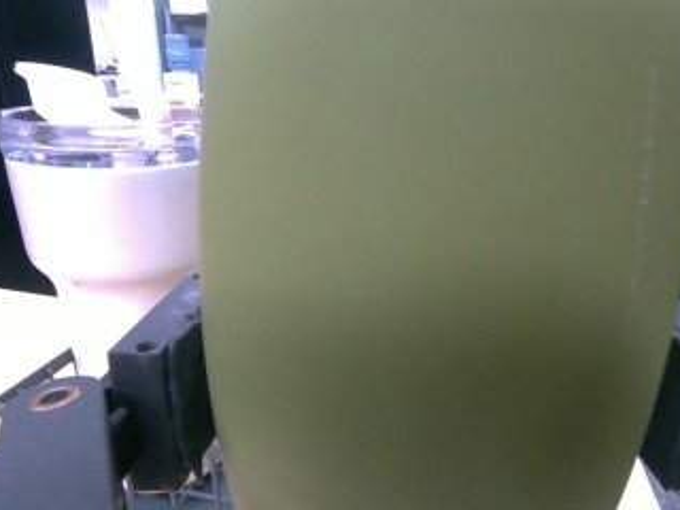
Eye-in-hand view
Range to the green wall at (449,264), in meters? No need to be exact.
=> 0.05 m
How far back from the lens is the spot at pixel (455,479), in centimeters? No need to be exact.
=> 6 cm
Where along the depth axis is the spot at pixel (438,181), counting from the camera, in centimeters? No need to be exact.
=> 5 cm
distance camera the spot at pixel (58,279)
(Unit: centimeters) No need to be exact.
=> 22 cm
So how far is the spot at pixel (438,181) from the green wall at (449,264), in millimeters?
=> 10 mm
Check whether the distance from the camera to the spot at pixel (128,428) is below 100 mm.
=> yes
